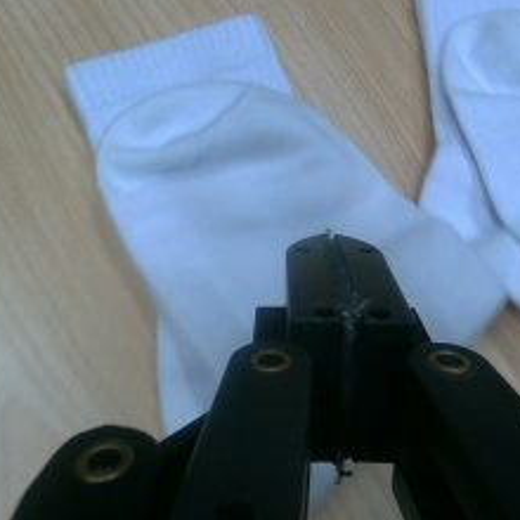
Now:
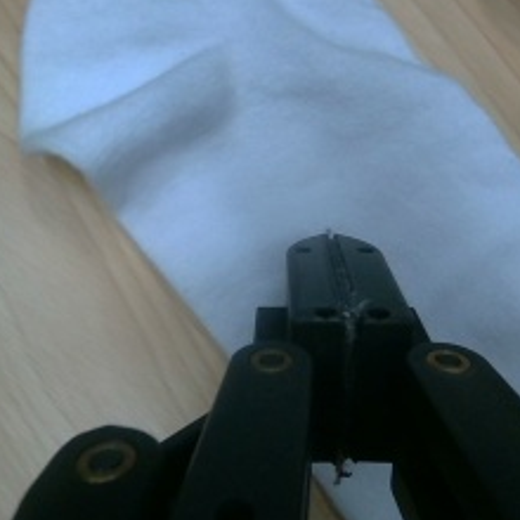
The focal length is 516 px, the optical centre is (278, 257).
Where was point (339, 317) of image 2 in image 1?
on the gripper
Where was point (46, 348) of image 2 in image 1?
out of view
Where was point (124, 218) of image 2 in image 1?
hidden
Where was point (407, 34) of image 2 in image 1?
hidden
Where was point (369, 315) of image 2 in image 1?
on the gripper
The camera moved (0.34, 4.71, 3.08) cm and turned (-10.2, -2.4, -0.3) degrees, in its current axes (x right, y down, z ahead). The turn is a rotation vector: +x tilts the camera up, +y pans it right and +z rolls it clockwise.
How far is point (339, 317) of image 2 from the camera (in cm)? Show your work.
In image 1: it moves with the camera, so can't triangulate
Depth ≈ 7.8 cm
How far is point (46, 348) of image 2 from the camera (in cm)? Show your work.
In image 1: out of view, so can't triangulate
Depth ≈ 10.6 cm
